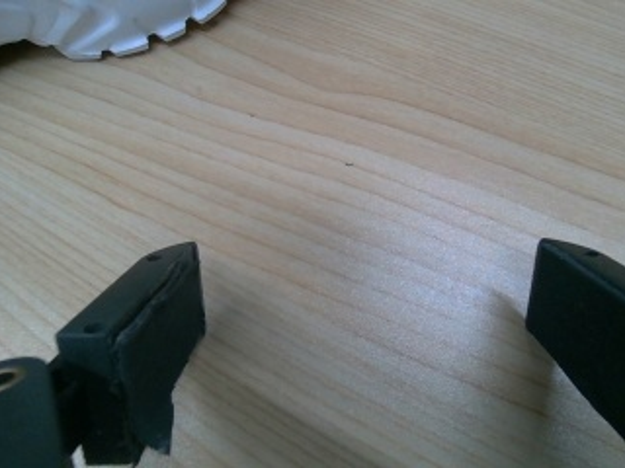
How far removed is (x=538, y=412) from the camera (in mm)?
91

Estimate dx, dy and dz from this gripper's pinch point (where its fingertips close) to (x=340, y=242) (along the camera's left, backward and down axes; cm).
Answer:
(0.6, -0.3, -0.4)

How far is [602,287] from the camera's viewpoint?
0.217 ft

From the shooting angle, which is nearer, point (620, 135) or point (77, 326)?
point (77, 326)

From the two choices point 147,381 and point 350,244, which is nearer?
point 147,381

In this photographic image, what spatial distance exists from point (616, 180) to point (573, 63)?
0.051 metres

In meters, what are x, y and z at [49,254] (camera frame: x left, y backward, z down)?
(0.071, -0.117, 0.006)

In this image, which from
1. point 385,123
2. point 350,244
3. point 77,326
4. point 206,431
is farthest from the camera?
point 385,123

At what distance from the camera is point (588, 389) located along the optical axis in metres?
0.070

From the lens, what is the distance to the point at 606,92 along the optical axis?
0.137 meters

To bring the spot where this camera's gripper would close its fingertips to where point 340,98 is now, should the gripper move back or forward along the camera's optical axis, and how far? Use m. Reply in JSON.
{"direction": "forward", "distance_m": 0.029}

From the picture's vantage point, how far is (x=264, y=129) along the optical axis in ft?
0.445

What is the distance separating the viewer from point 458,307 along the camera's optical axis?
0.104m

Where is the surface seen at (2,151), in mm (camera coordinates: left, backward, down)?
(97, -137, -26)

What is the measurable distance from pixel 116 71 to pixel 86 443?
0.431 ft

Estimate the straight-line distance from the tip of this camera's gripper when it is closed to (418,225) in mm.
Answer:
18

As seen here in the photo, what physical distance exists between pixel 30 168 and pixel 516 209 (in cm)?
14.5

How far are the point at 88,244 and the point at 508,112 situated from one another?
133 millimetres

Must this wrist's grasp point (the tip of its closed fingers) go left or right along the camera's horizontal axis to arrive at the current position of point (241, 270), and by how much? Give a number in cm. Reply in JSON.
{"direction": "left", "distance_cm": 3.2}

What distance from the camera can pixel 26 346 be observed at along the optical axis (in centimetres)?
10.5

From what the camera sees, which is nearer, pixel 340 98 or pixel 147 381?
pixel 147 381

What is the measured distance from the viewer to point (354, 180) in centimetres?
12.4

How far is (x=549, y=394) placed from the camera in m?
0.093

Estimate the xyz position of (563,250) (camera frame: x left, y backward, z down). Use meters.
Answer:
(-0.047, -0.077, 0.003)

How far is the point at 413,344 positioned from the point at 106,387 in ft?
0.219

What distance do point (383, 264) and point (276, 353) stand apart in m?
0.035

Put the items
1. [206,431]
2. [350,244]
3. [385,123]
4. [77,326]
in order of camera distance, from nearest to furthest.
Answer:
[77,326] → [206,431] → [350,244] → [385,123]
